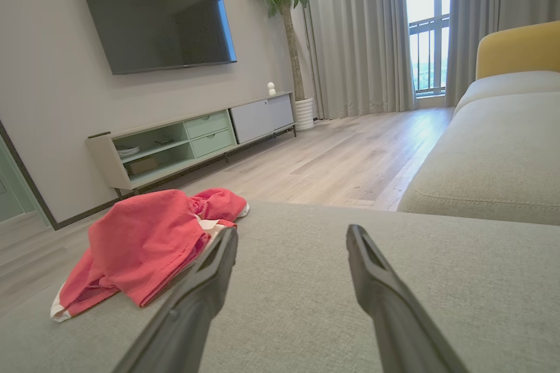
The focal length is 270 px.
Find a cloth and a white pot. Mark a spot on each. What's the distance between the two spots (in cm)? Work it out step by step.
Cloth: pixel (149, 236), depth ≈ 35.6 cm
White pot: pixel (303, 105), depth ≈ 325.0 cm
Difference across the image ≈ 137.9 cm
Depth difference = 325.0 - 35.6 = 289.4 cm
Total distance = √(difference across the image² + depth difference²) = √(137.9² + 289.4²) = 320.6 cm
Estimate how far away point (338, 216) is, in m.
0.415
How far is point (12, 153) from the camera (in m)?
1.548
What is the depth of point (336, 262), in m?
0.297
